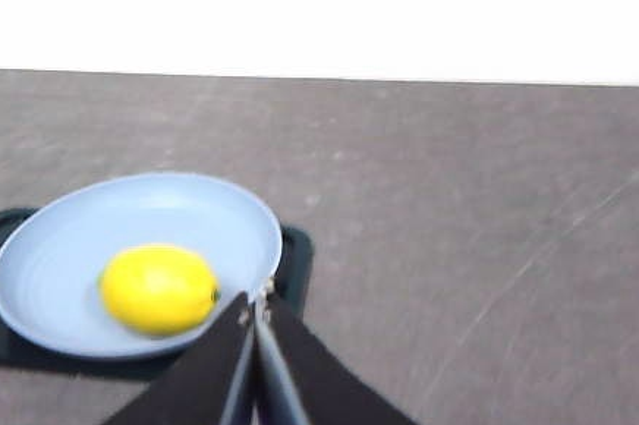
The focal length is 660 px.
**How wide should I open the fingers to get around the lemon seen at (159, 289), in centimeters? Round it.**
7 centimeters.

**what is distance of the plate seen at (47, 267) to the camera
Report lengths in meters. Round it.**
0.47 meters.

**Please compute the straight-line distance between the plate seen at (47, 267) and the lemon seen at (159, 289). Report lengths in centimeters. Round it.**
12 centimeters.

